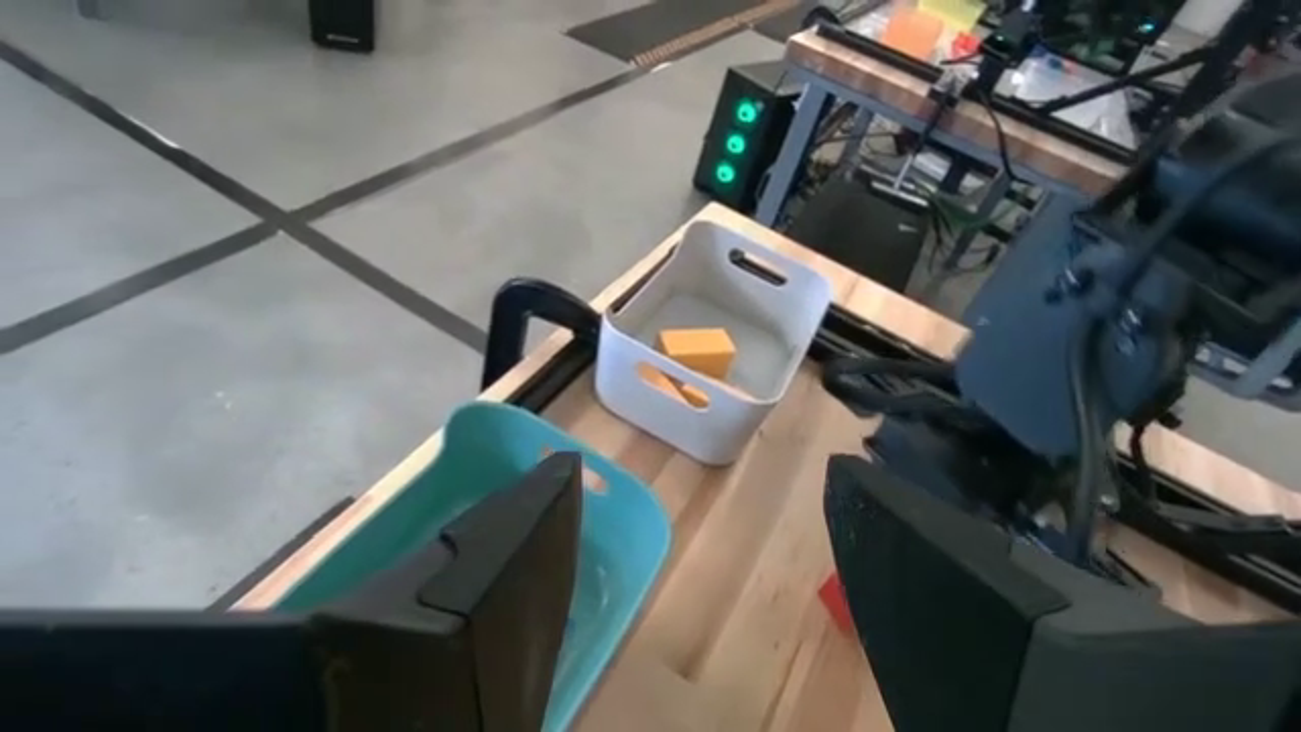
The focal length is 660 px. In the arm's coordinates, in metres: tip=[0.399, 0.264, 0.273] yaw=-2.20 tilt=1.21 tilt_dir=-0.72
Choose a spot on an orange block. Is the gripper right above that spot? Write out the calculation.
Orange block: at (698, 346)
Spot straight below the gripper: below the picture
Gap right in the picture ≈ 0.078 m
Gap up in the picture ≈ 0.345 m
Picture right, in the arm's axes = (cos(yaw), sin(yaw)) = (cos(-2.20), sin(-2.20)) = (-0.589, -0.808)
Picture up, in the arm's axes = (-sin(yaw), cos(yaw)) = (0.808, -0.589)
Move = gap right × picture right + gap up × picture up = 0.078 × (-0.589, -0.808) + 0.345 × (0.808, -0.589) = (0.233, -0.266) m
Target = tip + move = (0.399, 0.264) + (0.233, -0.266) = (0.632, -0.002) m
Distance to move = √(0.233² + (-0.266)²) = 0.354 m
Lined up (within 0.02 m)? 0.354 ≥ 0.02, so no
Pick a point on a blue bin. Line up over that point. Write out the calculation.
Blue bin: at (499, 438)
Spot straight below the gripper: below the picture
Gap right in the picture ≈ -0.056 m
Gap up in the picture ≈ 0.193 m
Picture right, in the arm's axes = (cos(yaw), sin(yaw)) = (cos(-2.20), sin(-2.20)) = (-0.589, -0.808)
Picture up, in the arm's axes = (-sin(yaw), cos(yaw)) = (0.808, -0.589)
Move = gap right × picture right + gap up × picture up = -0.056 × (-0.589, -0.808) + 0.193 × (0.808, -0.589) = (0.189, -0.068) m
Target = tip + move = (0.399, 0.264) + (0.189, -0.068) = (0.588, 0.196) m
Distance to move = √(0.189² + (-0.068)²) = 0.201 m
Lined up to begin with (within 0.02 m)? 0.201 ≥ 0.02, so no
